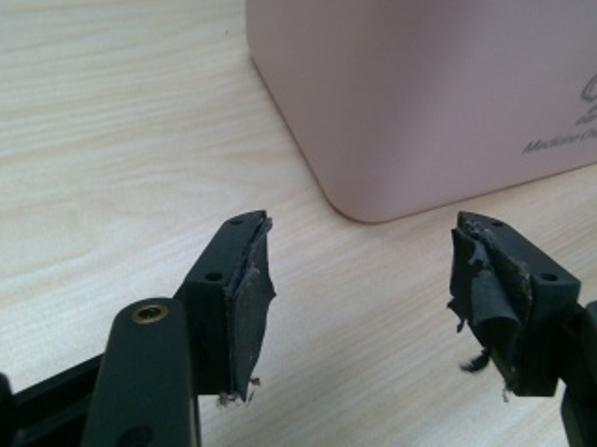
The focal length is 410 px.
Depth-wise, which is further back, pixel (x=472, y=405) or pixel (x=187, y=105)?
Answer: Pixel (x=187, y=105).
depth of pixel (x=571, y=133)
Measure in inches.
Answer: 6.6 in.
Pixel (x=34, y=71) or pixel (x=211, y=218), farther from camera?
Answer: Pixel (x=34, y=71).
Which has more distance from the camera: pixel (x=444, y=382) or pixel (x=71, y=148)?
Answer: Pixel (x=71, y=148).
